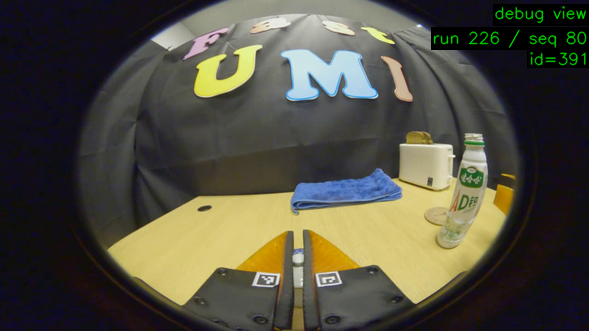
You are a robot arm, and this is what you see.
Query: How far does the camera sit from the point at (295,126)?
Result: Around 20.0 inches
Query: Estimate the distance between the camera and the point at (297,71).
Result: Around 18.5 inches
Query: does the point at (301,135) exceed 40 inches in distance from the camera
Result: No
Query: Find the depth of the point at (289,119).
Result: Around 19.9 inches
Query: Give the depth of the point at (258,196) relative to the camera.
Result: Around 21.7 inches
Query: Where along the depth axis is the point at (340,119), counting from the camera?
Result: Around 19.7 inches
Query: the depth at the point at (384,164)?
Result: Around 21.1 inches
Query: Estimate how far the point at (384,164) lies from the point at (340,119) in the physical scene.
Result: Around 11.0 inches
